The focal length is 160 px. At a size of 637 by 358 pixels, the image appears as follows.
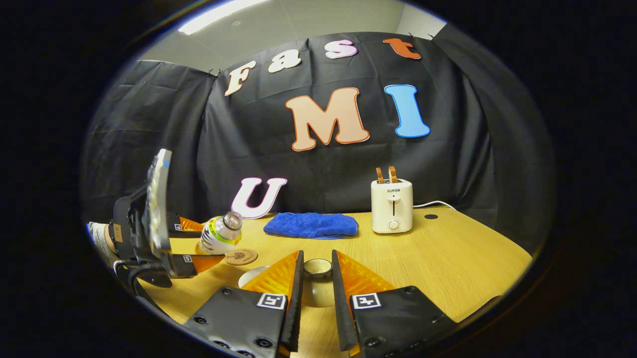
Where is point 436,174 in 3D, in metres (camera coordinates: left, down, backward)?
(-0.522, -0.045, -0.571)

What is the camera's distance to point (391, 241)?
388 millimetres

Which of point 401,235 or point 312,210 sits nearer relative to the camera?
point 401,235

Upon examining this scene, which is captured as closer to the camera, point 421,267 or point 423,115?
point 421,267

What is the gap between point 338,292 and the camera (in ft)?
0.253

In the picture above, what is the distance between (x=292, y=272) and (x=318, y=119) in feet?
2.540

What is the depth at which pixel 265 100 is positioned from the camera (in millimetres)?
813

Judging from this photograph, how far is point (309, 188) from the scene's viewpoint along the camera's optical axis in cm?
82.6

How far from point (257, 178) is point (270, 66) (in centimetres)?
90.9

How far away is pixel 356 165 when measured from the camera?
725 mm

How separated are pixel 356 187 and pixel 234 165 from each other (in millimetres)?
769

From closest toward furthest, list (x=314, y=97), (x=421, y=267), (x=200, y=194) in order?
1. (x=421, y=267)
2. (x=314, y=97)
3. (x=200, y=194)

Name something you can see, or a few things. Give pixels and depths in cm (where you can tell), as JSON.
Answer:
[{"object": "folded blue cloth", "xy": [311, 224], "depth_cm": 53.8}, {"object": "bottle", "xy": [221, 232]}, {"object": "wooden table", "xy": [448, 263]}, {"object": "cream teacup lid", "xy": [317, 278], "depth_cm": 11.7}, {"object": "round brown coaster", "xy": [241, 257], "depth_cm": 34.7}, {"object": "cream toaster", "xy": [392, 206], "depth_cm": 41.6}]

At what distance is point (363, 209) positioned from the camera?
75.4cm

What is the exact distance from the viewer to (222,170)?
948mm

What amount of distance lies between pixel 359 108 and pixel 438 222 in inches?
25.97

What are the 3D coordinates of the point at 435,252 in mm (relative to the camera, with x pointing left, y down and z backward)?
(-273, 185, -268)

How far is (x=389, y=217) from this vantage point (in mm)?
421
